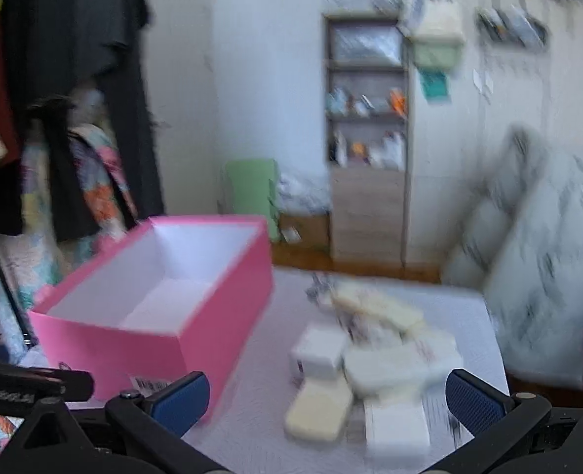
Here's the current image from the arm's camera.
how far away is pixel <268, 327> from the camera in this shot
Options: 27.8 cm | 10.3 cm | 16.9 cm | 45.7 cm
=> 45.7 cm
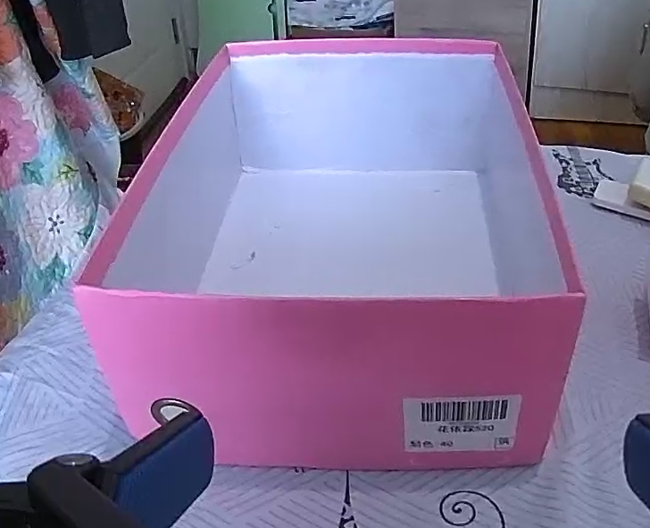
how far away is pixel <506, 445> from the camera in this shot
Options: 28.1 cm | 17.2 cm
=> 28.1 cm
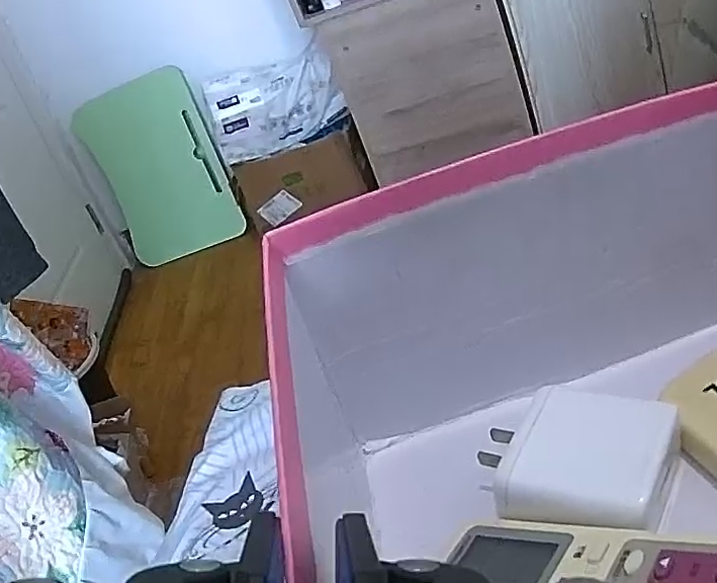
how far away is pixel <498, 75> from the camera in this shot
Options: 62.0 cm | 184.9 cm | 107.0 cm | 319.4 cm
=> 184.9 cm
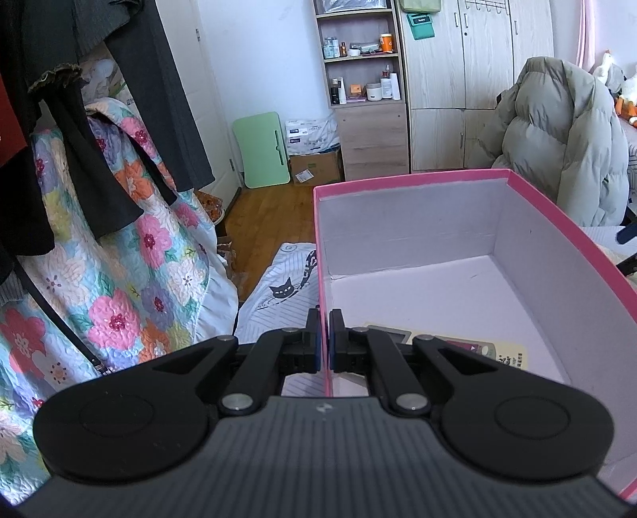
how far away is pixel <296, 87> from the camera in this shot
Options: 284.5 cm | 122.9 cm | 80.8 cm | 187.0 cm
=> 187.0 cm
